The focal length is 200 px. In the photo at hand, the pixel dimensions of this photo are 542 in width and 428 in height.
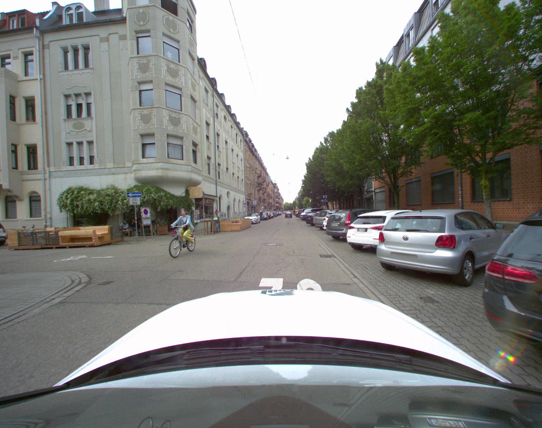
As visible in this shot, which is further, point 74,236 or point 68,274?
point 74,236

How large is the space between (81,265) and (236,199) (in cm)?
2547

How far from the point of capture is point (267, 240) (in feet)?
36.1

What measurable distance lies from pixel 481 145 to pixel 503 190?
507 centimetres

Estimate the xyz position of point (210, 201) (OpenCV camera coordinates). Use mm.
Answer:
(-7032, -1195, 22025)

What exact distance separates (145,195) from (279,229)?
10.5 meters

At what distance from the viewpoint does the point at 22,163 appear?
15.8 m

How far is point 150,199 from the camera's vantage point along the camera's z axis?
13.7 metres

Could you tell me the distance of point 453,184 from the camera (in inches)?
579

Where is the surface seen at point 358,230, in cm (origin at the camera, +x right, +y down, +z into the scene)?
(280, 60, 681)

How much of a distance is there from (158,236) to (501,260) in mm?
16391

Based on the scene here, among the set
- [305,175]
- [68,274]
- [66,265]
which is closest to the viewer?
[68,274]

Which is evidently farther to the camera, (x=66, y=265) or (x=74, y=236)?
(x=74, y=236)

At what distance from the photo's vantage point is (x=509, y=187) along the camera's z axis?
10961 millimetres

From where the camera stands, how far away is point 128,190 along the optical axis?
47.2 ft

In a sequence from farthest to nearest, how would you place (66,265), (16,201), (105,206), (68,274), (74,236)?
(16,201) → (105,206) → (74,236) → (66,265) → (68,274)

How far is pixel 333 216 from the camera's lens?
413 inches

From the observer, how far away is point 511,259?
1.88 m

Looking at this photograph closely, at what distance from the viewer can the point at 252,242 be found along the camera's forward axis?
33.4 ft

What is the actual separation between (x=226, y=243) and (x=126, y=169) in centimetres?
1125

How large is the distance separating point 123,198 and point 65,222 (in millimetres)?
5929

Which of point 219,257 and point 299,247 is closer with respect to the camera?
point 219,257

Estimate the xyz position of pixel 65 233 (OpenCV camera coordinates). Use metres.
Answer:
(-11.45, 1.11, 11.10)
